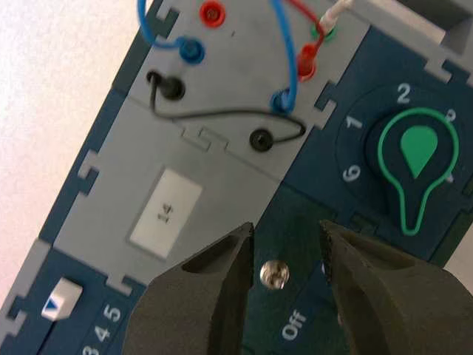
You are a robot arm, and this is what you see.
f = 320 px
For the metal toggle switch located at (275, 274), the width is 1.8 centimeters.
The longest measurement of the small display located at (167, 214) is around 4.9 centimeters.
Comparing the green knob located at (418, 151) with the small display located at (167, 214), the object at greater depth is the small display.
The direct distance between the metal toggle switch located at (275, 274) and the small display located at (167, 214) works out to 7.2 centimeters.
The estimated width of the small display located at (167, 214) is 2.5 centimeters.
